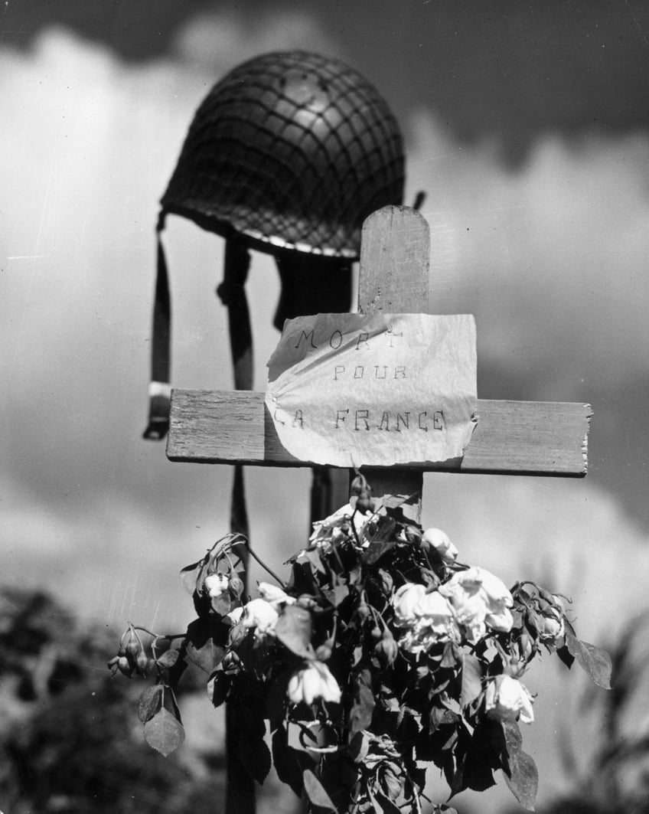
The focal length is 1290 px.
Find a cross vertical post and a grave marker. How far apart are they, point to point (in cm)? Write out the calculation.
Cross vertical post: at (394, 294), depth: about 126.7 cm
Grave marker: at (388, 294), depth: about 126.7 cm
Difference in the image plane: about 0.6 cm
Depth difference = 126.7 - 126.7 = 0.0 cm
Distance = sqrt(difference in the image plane^2 + depth difference^2) = sqrt(0.6^2 + 0.0^2) = 0.6 cm
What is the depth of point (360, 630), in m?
1.083
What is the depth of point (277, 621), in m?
1.044
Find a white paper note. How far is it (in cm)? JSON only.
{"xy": [375, 388], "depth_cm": 122.7}
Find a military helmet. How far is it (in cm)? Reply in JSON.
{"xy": [281, 191], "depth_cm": 154.0}
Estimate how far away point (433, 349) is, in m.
1.231
